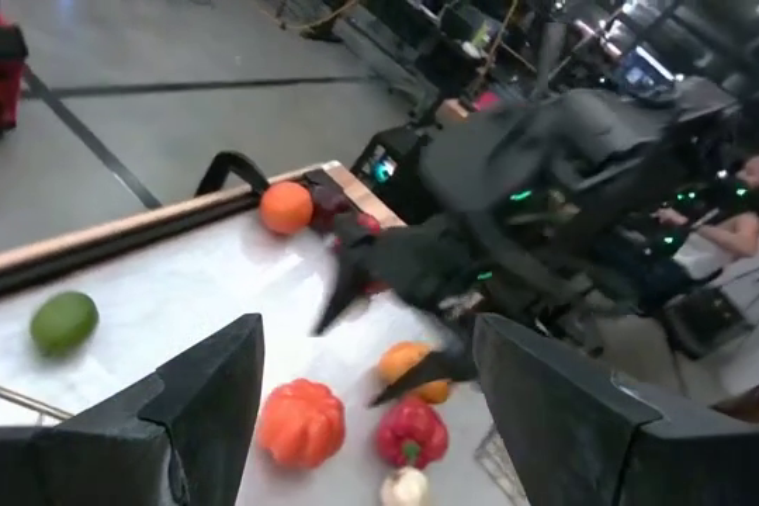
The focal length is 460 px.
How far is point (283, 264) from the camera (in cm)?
61.7
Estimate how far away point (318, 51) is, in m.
4.279
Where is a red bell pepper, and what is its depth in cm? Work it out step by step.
Location: (412, 433)
Endpoints: (387, 461), (436, 413)
Apparent size = √((436 - 387)² + (461 - 413)²) = 69 px
Physical size ≈ 7.2 cm
Depth = focal length · physical size / apparent size = 460 · 7.2 / 69 = 48.0 cm
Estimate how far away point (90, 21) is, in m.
2.466
